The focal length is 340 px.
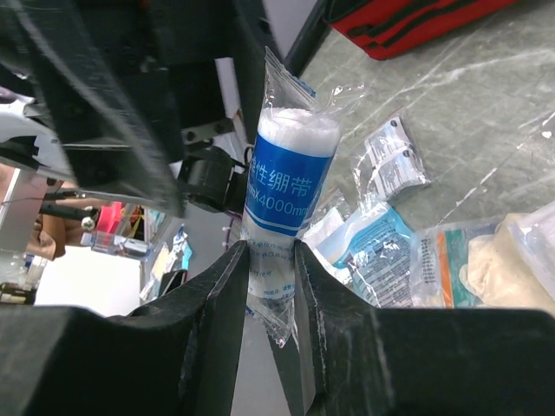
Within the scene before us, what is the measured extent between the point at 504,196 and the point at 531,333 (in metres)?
0.296

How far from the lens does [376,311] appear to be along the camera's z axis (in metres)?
0.034

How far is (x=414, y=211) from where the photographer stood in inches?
13.57

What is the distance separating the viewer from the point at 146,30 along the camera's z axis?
6.69 inches

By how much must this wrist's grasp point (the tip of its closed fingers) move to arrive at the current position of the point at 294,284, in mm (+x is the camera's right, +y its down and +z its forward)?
(10, 17, 5)

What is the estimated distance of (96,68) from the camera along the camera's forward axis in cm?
13.1

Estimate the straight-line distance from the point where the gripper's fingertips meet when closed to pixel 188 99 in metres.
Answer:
0.110

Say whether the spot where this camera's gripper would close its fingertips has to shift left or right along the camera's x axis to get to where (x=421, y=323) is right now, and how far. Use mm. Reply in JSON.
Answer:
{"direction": "right", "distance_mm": 19}

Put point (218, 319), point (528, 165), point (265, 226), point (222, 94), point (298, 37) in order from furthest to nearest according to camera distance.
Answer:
point (298, 37) > point (528, 165) > point (222, 94) > point (265, 226) > point (218, 319)

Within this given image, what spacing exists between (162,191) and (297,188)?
5.0cm

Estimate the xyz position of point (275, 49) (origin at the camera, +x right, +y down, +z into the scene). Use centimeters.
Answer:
(-0.5, -8.2, 17.8)

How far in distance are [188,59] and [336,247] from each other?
25.7 cm

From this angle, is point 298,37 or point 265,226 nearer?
point 265,226

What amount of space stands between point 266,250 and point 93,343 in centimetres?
10.5

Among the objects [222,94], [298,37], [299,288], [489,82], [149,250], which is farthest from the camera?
[149,250]

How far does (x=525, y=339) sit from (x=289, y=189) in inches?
3.78

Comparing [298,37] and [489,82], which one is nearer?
[489,82]

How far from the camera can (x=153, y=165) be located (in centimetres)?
12.4

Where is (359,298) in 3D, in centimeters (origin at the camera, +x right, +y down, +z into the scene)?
(1.9, 2.3, 8.5)

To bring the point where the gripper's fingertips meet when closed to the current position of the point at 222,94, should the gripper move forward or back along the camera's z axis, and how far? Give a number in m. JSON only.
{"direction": "forward", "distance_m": 0.066}

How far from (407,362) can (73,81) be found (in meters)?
0.148

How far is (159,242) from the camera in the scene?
930mm

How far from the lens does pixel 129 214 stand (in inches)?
51.07

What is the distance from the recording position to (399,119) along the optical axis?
0.389 meters

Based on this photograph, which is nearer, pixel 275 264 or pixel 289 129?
pixel 289 129

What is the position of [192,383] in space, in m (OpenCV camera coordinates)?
(-0.017, 0.034, 0.064)

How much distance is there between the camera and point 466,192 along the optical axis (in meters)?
0.308
